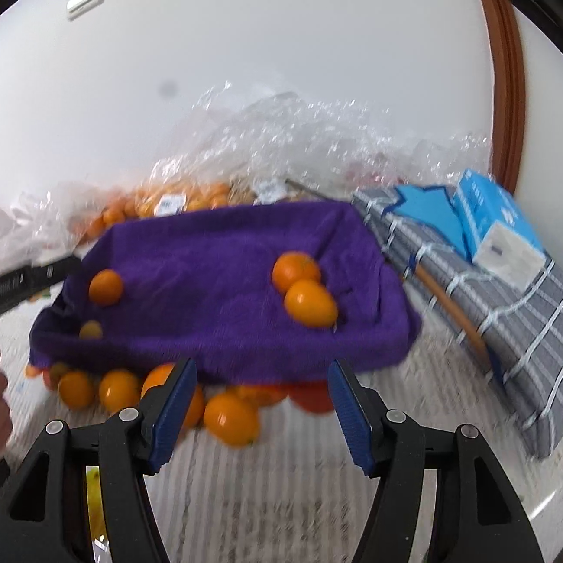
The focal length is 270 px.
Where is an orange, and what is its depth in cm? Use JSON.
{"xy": [309, 303], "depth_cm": 19.1}
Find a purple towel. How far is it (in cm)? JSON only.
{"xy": [200, 296], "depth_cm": 24.8}
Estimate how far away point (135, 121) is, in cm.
37.2
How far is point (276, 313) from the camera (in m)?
0.219
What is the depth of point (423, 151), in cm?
36.3
